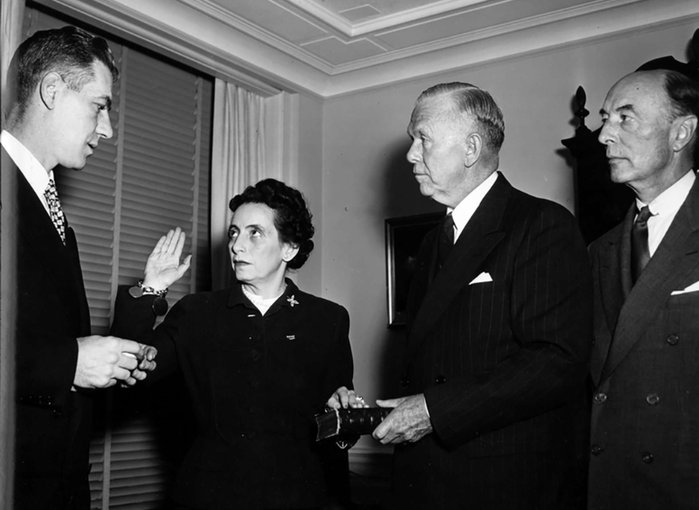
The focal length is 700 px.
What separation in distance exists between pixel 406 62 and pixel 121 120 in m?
2.32

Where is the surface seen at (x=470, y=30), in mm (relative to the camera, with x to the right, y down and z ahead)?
(909, -1688, 5273)

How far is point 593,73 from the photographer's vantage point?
16.5 feet

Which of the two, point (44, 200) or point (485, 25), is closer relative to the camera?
point (44, 200)

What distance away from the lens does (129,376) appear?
2.10 m

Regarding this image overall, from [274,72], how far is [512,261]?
13.0ft

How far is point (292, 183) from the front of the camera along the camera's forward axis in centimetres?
599

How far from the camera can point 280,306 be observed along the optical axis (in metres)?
2.96

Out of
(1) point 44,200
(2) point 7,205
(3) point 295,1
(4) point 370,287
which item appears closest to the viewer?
(2) point 7,205

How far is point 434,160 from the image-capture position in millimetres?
2430

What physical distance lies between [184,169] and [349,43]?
1633mm

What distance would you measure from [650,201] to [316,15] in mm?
3219

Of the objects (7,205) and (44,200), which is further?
(44,200)

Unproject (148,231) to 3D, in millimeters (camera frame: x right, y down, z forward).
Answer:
(-1481, -170, 5172)

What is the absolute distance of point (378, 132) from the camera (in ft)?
19.8

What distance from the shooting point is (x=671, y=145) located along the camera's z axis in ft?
8.44

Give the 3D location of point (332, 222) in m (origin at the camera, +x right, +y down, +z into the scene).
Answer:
(-0.15, -0.29, 6.23)

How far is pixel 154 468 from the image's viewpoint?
5.02 meters

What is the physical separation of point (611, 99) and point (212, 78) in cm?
382

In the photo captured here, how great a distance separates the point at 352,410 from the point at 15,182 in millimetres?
1126

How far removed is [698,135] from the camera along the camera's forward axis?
8.67 ft

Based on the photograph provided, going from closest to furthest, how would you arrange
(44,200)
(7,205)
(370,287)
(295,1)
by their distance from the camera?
(7,205) < (44,200) < (295,1) < (370,287)

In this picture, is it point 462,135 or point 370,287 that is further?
point 370,287
